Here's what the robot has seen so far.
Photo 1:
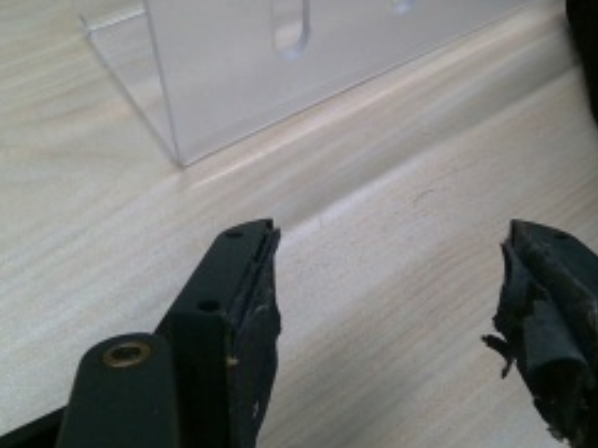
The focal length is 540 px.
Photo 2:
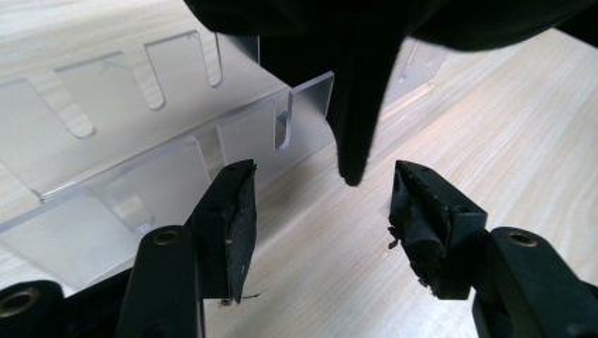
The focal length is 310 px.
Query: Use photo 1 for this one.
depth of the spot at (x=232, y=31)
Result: Its depth is about 13 centimetres.
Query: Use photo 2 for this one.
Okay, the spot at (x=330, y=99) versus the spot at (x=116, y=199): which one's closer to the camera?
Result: That's the spot at (x=116, y=199).
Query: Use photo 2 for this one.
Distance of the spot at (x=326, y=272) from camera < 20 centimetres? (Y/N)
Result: Y
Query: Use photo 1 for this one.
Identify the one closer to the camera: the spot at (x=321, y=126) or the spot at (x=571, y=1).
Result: The spot at (x=321, y=126) is nearer.
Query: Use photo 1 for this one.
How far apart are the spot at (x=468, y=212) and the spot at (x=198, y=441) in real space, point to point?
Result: It's about 11 centimetres.
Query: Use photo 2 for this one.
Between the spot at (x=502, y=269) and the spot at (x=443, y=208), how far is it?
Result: Best guess: 2 centimetres.
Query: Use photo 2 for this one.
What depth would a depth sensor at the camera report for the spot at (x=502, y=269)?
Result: Depth: 6 centimetres.
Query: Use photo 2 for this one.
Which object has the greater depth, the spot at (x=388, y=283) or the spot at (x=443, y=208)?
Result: The spot at (x=388, y=283) is further away.
